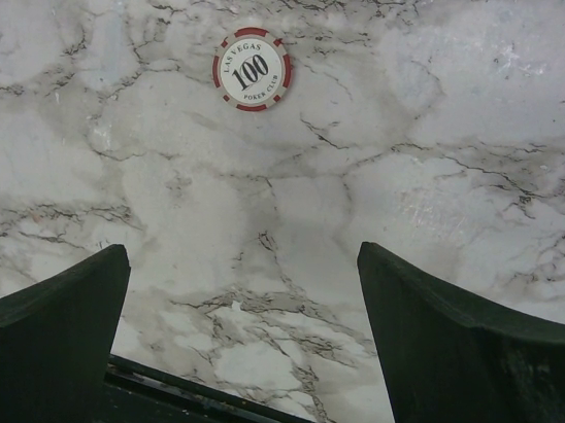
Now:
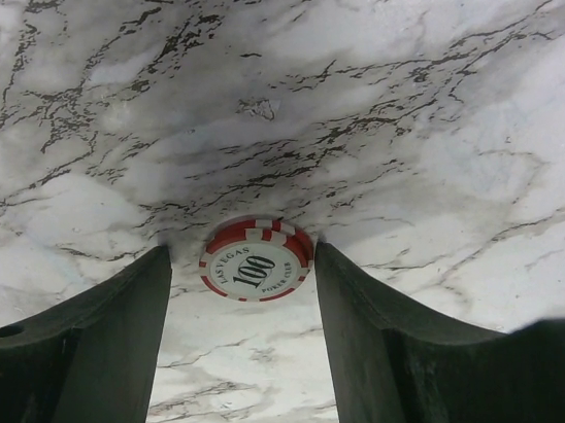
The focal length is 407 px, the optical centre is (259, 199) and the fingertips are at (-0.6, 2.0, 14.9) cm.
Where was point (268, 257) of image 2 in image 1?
[267, 62]
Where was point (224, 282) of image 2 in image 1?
[225, 71]
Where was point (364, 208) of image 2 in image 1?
[331, 63]
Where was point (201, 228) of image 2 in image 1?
[229, 16]
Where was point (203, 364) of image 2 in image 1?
[127, 168]
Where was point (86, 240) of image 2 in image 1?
out of view
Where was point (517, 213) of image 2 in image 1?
[414, 130]
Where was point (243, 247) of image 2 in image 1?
[258, 43]
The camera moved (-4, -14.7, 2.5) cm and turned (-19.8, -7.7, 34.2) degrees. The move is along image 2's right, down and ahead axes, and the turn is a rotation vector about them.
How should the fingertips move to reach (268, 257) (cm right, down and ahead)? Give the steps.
In image 1: (267, 62)
Lens distortion: small
Corrected for the turn = (267, 62) rotated by (19.8, 7.7, -34.2) degrees = (185, -106)
Parallax in y = -106 − 257 = -363 px
Pixels from centre = -106 − 199 = -305 px
Depth = (focal length × move down − pixels from centre × move ahead) / parallax = (407 × (-14.7) − (-305) × 2.5) / (-363) = (-5982.9 − (-762.5)) / (-363) = -5220.4 / (-363) = 14.4 cm
Right of the camera = (x − centre x) × depth / focal length = (268 − 259) × 14.4 / 407 = 0.3 cm
Down from the camera = (y − centre y) × depth / focal length = (257 − 199) × 14.4 / 407 = 2.1 cm
From the fingertips = (right, down, depth) − fingertips = (0.3, 2.1, 14.4) − (-0.6, 2.0, 14.9) = (0.9, 0.1, -0.5) cm
Between the fingers? yes
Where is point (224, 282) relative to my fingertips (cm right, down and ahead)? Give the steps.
In image 1: (225, 71)
Lens distortion: small
Corrected for the turn = (225, 71) rotated by (19.8, 7.7, -34.2) degrees = (154, -62)
Parallax in y = -62 − 282 = -344 px
Pixels from centre = -62 − 199 = -261 px
Depth = (focal length × move down − pixels from centre × move ahead) / parallax = (407 × (-14.7) − (-261) × 2.5) / (-344) = (-5982.9 − (-652.5)) / (-344) = -5330.4 / (-344) = 15.5 cm
Right of the camera = (x − centre x) × depth / focal length = (224 − 259) × 15.5 / 407 = -1.3 cm
Down from the camera = (y − centre y) × depth / focal length = (282 − 199) × 15.5 / 407 = 3.2 cm
From the fingertips = (right, down, depth) − fingertips = (-1.3, 3.2, 15.5) − (-0.6, 2.0, 14.9) = (-0.7, 1.2, 0.6) cm
Between the fingers? maybe
